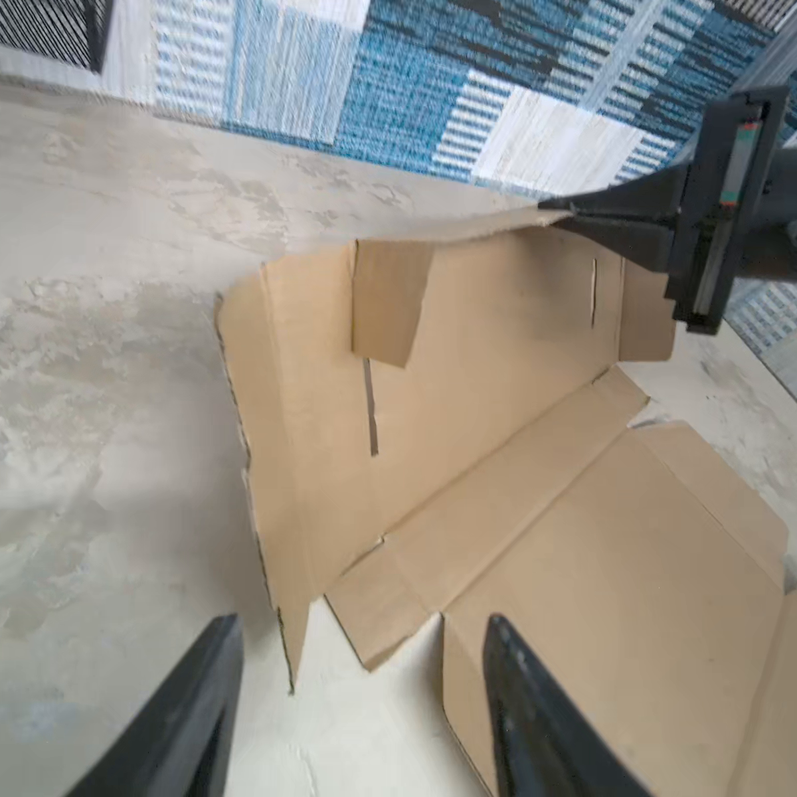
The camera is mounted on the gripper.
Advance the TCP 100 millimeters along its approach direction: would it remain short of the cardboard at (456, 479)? yes
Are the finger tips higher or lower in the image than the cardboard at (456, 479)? lower
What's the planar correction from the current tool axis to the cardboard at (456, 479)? 71 millimeters right and 104 millimeters down
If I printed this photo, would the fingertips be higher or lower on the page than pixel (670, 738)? higher
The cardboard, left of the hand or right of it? right
